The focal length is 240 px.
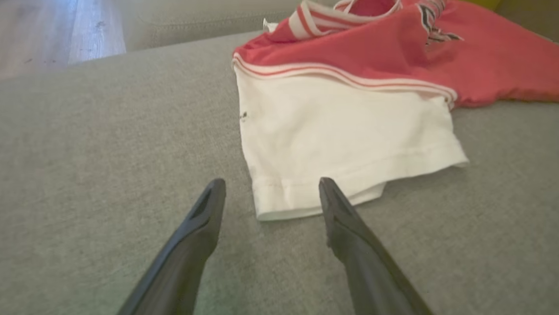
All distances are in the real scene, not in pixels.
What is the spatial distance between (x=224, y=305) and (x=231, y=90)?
13.3 cm

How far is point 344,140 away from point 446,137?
0.057 m

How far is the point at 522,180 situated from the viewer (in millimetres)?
136

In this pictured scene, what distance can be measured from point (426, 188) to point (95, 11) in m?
1.667

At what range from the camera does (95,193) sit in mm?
107

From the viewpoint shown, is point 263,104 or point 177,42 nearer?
point 263,104

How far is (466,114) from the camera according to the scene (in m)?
0.169

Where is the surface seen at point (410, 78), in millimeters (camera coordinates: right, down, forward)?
(90, -55, 168)

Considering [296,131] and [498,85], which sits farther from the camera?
[498,85]

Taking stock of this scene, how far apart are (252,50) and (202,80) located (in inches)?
1.73

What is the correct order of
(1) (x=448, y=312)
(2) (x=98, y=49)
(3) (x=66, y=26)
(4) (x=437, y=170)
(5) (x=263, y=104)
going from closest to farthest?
1. (1) (x=448, y=312)
2. (4) (x=437, y=170)
3. (5) (x=263, y=104)
4. (2) (x=98, y=49)
5. (3) (x=66, y=26)

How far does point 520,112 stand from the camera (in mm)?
181

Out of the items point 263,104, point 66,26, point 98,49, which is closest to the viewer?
point 263,104

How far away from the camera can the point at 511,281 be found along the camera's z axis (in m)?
0.099

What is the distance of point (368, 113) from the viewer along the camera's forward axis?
0.148 m

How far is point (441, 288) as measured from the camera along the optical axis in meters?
0.094

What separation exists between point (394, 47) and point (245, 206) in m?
0.150

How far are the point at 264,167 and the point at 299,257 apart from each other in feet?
0.144

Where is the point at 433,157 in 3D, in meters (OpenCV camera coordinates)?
(0.081, 0.000, 0.127)

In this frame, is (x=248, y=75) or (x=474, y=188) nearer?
(x=474, y=188)

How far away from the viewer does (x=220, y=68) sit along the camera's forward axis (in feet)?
0.631

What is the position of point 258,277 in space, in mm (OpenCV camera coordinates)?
(-8, 46, 90)

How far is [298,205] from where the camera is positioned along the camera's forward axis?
0.108 meters
